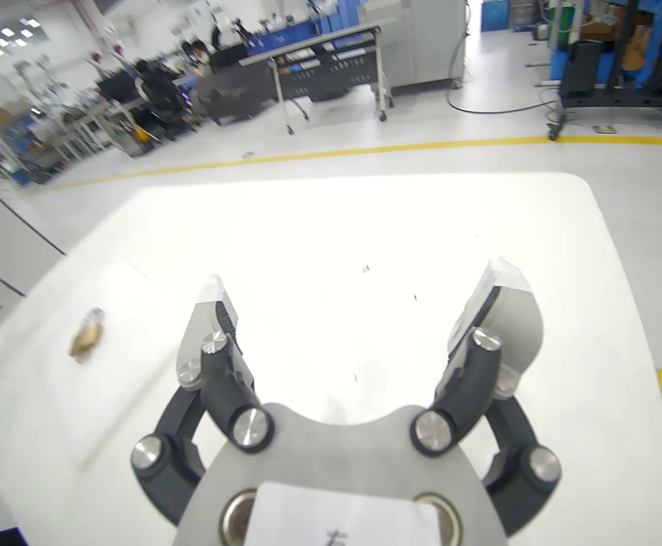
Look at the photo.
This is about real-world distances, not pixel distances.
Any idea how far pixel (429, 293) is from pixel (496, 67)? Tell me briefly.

I'd say 3732 mm.

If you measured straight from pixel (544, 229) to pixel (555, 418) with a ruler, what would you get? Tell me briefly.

195 mm or so.

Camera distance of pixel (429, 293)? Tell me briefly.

That's 254 mm.

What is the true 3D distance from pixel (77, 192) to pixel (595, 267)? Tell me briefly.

Best guess: 5780 mm.

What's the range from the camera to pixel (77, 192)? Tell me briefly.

Roughly 3675 mm from the viewpoint.

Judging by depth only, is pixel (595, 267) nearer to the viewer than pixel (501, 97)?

Yes

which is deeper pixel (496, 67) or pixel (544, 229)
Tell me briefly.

Pixel (496, 67) is deeper.

